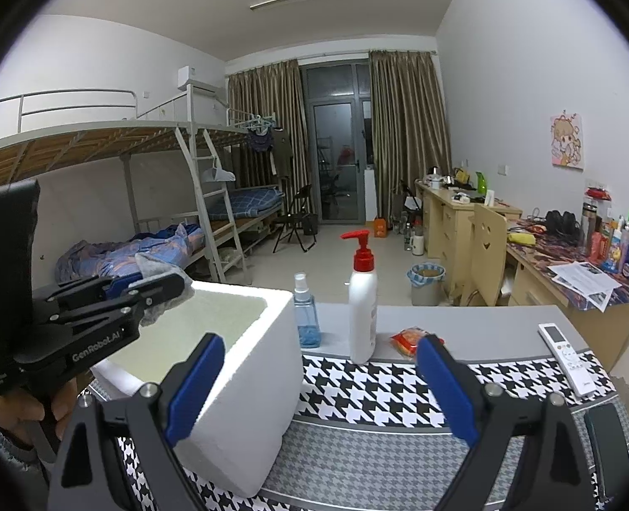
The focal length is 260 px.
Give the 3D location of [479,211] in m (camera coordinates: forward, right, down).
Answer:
(1.026, 0.781, -0.216)

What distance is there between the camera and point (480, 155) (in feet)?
6.847

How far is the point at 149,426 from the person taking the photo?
51mm

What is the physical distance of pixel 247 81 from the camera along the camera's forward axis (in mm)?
3413

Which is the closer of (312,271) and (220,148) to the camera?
(312,271)

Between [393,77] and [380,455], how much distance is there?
158.35 inches

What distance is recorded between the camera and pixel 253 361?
7.36 inches

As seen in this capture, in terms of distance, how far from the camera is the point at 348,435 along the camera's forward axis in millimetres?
249

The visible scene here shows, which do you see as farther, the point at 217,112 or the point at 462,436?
the point at 217,112

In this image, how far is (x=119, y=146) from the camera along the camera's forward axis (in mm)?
1597

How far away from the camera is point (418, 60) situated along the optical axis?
9.012 feet

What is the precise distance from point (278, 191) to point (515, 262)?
3.258 metres

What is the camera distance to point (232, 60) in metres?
3.338

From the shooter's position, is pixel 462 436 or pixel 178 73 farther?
pixel 178 73

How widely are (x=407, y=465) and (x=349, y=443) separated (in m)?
0.074

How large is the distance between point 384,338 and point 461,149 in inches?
124.91

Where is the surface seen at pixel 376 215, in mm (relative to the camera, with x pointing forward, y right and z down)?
(3825, 941, -612)

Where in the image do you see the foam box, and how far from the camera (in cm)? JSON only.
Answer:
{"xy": [253, 357], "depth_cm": 18.6}
